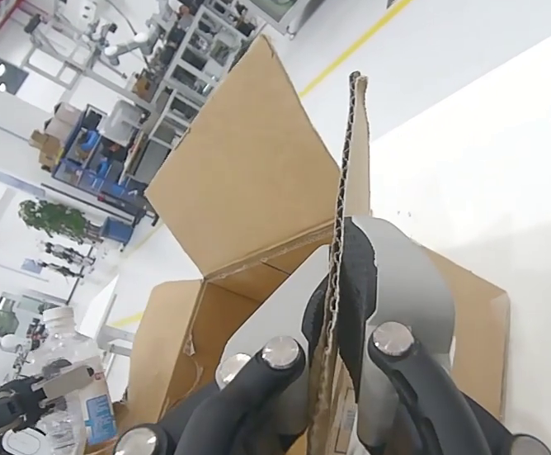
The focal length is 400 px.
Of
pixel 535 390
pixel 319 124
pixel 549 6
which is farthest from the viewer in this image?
pixel 319 124

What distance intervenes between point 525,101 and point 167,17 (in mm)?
5447

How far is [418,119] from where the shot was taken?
1.689ft

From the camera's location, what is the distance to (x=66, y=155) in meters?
5.328

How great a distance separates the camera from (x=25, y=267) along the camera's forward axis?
6.800 m

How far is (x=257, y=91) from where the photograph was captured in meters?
0.260

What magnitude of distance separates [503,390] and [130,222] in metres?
5.786

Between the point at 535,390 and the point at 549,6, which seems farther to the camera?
the point at 549,6

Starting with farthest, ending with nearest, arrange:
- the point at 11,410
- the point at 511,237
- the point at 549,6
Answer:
1. the point at 549,6
2. the point at 11,410
3. the point at 511,237

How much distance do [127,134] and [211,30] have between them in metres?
1.622

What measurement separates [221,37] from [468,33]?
423.9 cm

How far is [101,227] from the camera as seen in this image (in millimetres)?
5822

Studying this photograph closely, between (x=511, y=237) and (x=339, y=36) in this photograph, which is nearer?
(x=511, y=237)

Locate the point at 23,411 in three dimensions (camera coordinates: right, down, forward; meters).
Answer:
(-0.245, 0.180, 0.411)

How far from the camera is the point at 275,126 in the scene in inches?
10.48

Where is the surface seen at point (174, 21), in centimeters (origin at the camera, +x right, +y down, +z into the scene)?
(-118.7, -241.1, 502.0)

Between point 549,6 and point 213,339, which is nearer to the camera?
point 213,339

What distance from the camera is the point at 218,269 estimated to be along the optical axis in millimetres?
451

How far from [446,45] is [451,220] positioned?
4.958 ft

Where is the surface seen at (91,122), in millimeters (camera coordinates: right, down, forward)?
(-2258, -1272, 5392)

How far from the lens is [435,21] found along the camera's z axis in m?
1.730

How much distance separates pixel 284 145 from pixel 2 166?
5815mm

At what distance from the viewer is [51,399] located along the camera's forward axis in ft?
1.445
